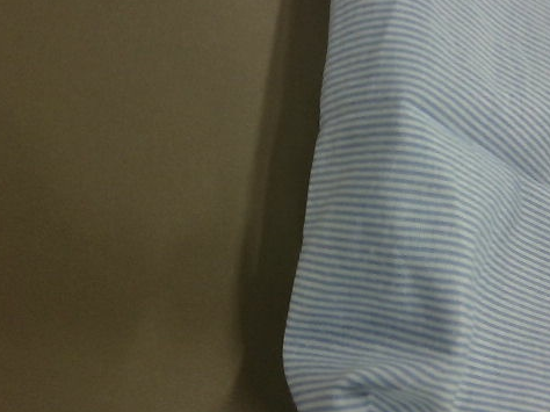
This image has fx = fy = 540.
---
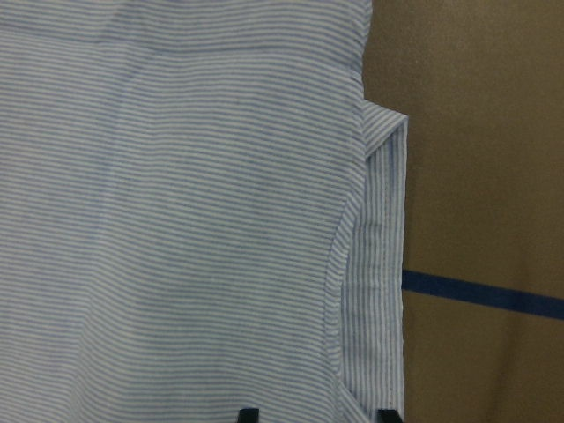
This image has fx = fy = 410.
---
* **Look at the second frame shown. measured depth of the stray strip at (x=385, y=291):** 7.6 inches.
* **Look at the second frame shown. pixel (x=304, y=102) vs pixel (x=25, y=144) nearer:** Pixel (x=304, y=102).
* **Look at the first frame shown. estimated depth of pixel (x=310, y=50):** 7.4 inches.
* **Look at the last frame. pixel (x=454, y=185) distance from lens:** 7.6 inches.
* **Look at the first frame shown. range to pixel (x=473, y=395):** 7.0 inches.
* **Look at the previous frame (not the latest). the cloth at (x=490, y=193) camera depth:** 6.9 inches.
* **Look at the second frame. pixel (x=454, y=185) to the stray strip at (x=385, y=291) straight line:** 2.4 inches.
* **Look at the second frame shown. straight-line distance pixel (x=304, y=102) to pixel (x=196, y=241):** 3.0 inches.
